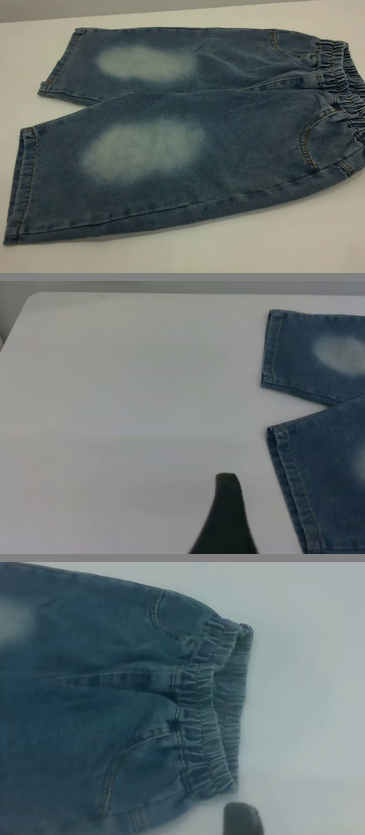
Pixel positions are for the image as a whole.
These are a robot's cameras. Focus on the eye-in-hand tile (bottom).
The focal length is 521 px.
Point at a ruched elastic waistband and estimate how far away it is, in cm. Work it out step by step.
Pixel: (208, 712)
Edge pixels: (178, 704), (241, 711)
Apparent size = sqrt((241 - 178)**2 + (711 - 704)**2) = 63 px
Physical size ~ 6.4 cm
Distance from the camera = focal length * physical size / apparent size = 521 * 6.4 / 63 = 52.9 cm
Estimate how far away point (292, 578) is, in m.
0.682
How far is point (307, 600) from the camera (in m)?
0.653
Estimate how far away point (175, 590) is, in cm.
66.6
